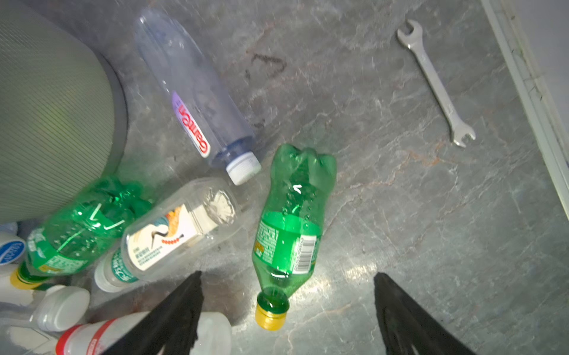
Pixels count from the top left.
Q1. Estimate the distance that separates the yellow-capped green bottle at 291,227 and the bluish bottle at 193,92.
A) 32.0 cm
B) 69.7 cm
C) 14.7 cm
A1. C) 14.7 cm

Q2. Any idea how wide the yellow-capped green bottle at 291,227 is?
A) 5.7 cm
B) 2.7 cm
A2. A) 5.7 cm

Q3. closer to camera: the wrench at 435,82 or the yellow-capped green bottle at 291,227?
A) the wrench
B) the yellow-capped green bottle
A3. B) the yellow-capped green bottle

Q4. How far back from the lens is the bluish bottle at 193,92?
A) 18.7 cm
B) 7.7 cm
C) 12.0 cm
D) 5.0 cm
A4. A) 18.7 cm

